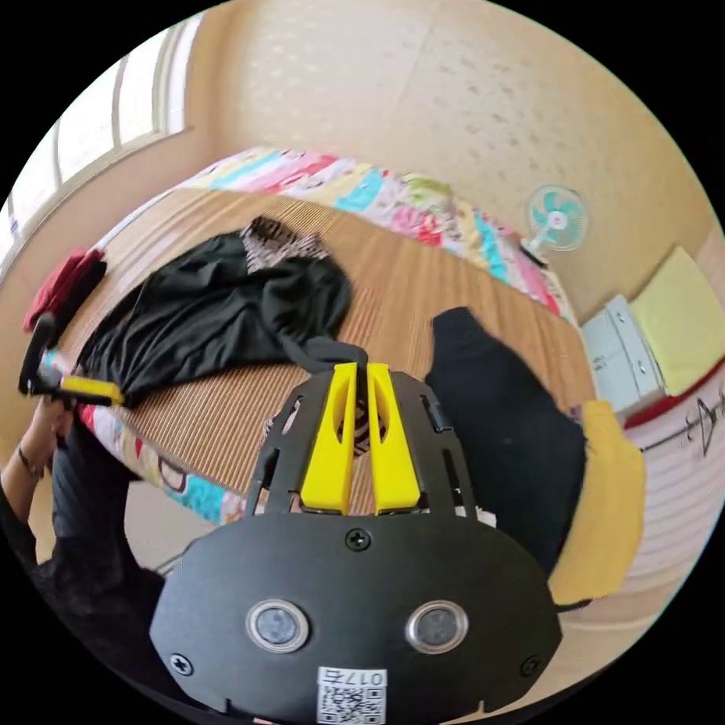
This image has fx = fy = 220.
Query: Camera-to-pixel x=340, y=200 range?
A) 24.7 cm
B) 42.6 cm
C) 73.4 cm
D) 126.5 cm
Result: C
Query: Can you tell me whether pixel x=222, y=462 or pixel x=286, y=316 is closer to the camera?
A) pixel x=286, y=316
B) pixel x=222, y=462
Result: B
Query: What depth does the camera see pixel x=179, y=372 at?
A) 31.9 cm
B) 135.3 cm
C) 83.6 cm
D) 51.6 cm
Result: A
